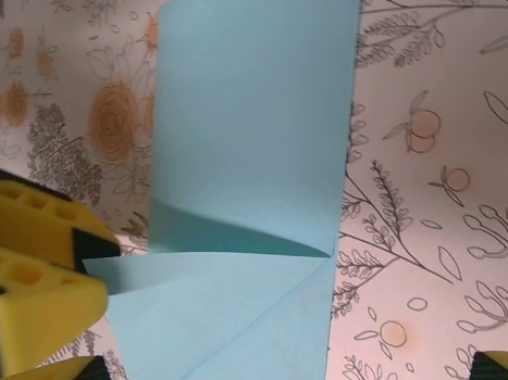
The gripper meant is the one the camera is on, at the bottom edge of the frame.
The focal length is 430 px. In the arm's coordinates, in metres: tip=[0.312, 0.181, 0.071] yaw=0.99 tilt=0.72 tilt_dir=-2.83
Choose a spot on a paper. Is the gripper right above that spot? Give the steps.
Paper: pixel (250, 115)
Spot straight below the gripper: (389, 314)
Offset right in the picture ≈ -0.055 m
Offset up in the picture ≈ 0.074 m
Picture right, in the arm's axes = (cos(yaw), sin(yaw)) = (cos(0.99), sin(0.99)) = (0.549, 0.836)
Picture up, in the arm's axes = (-sin(yaw), cos(yaw)) = (-0.836, 0.549)
Move = offset right * picture right + offset up * picture up = -0.055 * (0.549, 0.836) + 0.074 * (-0.836, 0.549) = (-0.092, -0.005) m
New position = tip + move = (0.312, 0.181) + (-0.092, -0.005) = (0.220, 0.176) m
Distance to move = sqrt((-0.092)^2 + (-0.005)^2) = 0.092 m
Lined up (within 0.02 m)? 0.092 >= 0.02, so no
